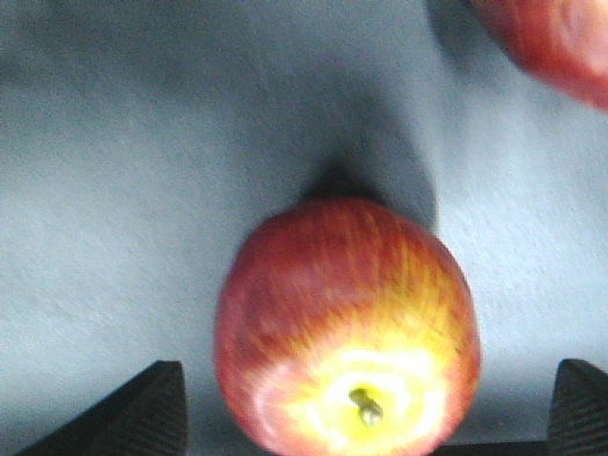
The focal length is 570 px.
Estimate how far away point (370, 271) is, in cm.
13.7
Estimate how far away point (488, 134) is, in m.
0.193
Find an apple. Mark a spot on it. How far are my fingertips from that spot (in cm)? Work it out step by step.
Where the fingertips would meet: at (369, 402), depth ≈ 12.0 cm
Apple: at (336, 323), depth ≈ 13.6 cm
Ahead = object depth − fingertip depth = 13.6 − 12.0 = 1.6 cm
Right of the fingertips ≈ -0.8 cm
Down from the fingertips ≈ -1.5 cm
Total distance = √(ahead² + right² + down²) = √(1.6² + (-0.8)² + (-1.5)²) = 2.3 cm
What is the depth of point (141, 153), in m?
0.202
